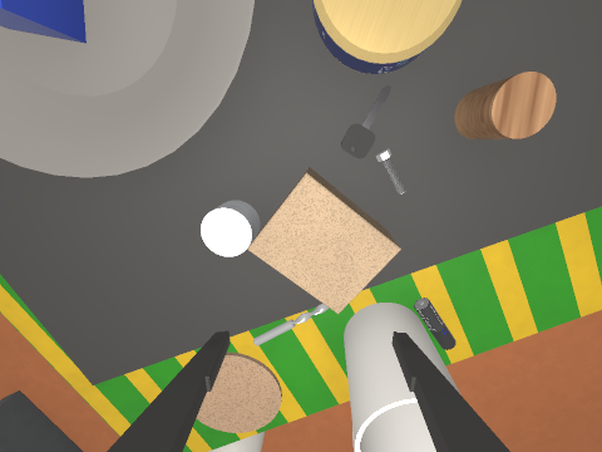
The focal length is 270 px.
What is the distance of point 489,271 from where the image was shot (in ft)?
0.729

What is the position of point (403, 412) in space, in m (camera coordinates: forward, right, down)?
(0.214, 0.084, 0.149)

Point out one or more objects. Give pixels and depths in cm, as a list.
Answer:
- bolt [390,170]: 19.7 cm
- battery [434,323]: 22.5 cm
- mug [385,381]: 16.6 cm
- box [324,242]: 18.1 cm
- key [361,132]: 19.4 cm
- cylinder [230,227]: 19.9 cm

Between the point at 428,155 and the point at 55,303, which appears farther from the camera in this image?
the point at 55,303

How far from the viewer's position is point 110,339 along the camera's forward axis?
0.273 m

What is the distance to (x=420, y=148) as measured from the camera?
7.74 inches

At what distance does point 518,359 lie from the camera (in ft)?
3.810

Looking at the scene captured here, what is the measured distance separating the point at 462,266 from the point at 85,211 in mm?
317

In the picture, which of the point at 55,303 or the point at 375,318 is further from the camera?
the point at 55,303

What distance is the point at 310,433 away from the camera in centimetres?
138.8

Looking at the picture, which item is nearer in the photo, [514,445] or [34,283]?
[34,283]

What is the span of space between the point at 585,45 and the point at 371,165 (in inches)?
6.16

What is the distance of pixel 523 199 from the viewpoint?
20.0 cm

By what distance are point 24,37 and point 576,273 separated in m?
0.452

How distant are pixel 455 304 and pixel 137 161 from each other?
0.278 metres

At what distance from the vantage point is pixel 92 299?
260 mm

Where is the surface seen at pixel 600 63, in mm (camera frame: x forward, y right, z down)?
(170, 202, -109)

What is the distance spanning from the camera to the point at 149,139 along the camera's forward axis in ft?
0.637
